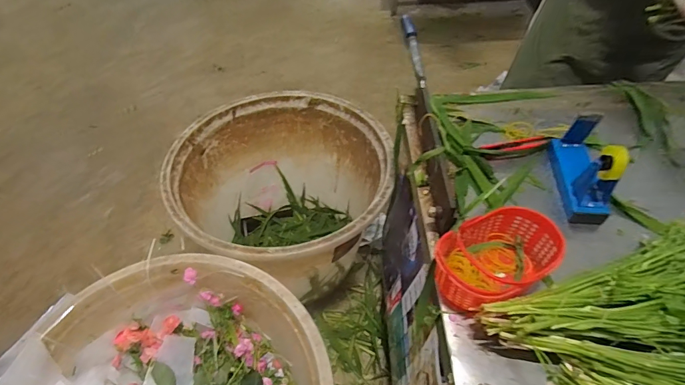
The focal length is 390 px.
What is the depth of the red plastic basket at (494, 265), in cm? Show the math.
Edge pixels: (434, 279), (563, 233)
Actual span: about 23.3 cm
Apparent span = sqrt((563 - 434)^2 + (279 - 233)^2) = 137 px
Depth = focal length * actual span / apparent span = 390 * 23.3 / 137 = 66.3 cm
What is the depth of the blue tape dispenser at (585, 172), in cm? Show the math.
Edge pixels: (591, 114), (591, 225)
Actual span: about 21.3 cm
Apparent span = 225 - 114 = 111 px
Depth = focal length * actual span / apparent span = 390 * 21.3 / 111 = 74.8 cm
